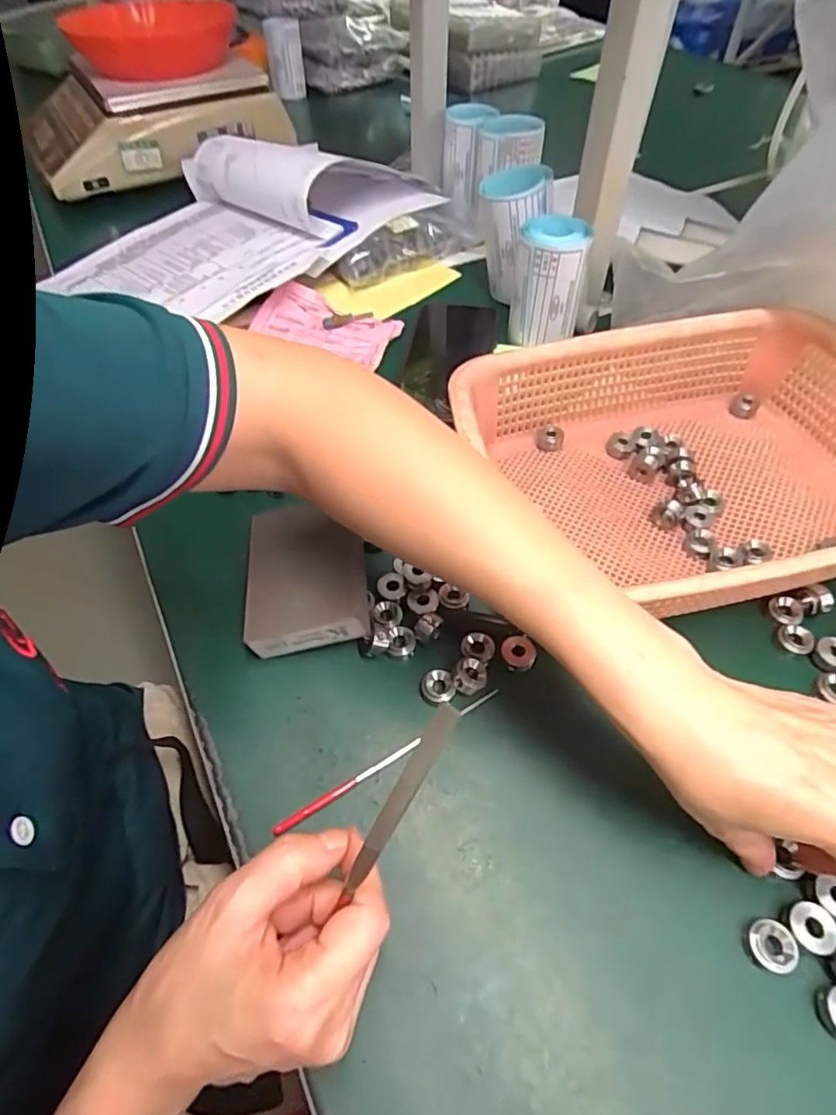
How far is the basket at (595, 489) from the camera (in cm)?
38.4
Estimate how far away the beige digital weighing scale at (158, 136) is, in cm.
75.9
